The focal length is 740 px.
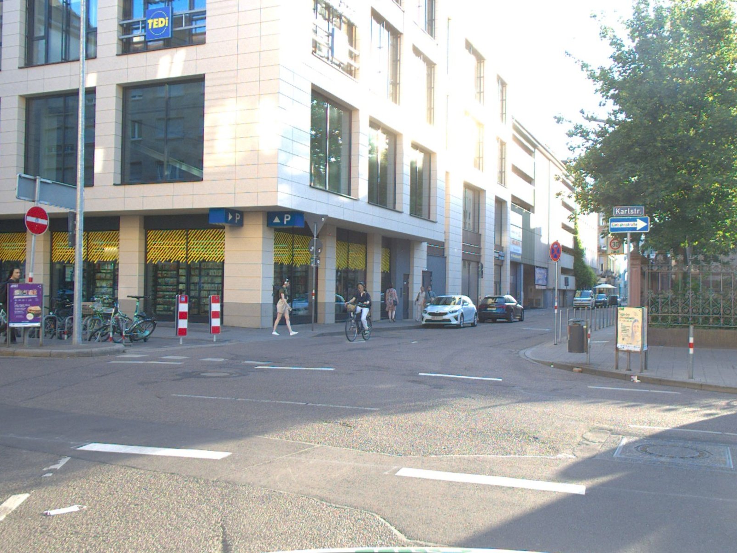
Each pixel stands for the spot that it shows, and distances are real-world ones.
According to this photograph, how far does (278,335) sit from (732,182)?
14.3 m

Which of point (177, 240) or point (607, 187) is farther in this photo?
point (177, 240)

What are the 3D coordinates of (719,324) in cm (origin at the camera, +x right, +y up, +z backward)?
(967, -126, -2040)

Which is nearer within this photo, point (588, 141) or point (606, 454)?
point (606, 454)

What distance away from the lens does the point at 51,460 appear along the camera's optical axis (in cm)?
679

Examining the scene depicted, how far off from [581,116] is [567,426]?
16.4 metres

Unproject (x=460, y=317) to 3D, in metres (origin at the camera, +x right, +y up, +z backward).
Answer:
(4.07, -1.73, -32.75)

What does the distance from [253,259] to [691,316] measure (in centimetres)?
1388

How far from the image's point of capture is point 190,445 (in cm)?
740

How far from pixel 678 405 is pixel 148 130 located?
48.5m

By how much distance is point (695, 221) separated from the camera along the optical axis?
21405mm

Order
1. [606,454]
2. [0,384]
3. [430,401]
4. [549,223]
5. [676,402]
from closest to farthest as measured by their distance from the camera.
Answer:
[606,454], [430,401], [676,402], [0,384], [549,223]

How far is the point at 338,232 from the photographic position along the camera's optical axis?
31073 millimetres

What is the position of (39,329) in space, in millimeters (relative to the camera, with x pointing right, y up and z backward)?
(-6892, -1061, -15633)

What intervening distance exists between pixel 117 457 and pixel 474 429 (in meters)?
3.77

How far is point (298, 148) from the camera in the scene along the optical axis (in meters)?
24.7

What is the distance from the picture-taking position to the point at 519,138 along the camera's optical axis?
63422 mm

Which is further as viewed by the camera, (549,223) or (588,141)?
(549,223)

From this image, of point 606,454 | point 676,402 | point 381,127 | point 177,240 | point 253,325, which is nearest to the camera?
point 606,454

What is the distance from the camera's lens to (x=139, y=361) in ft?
51.7

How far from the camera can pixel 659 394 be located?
12.9 m

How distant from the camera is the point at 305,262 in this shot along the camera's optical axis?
28.8 metres

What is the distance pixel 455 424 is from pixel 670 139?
1433cm
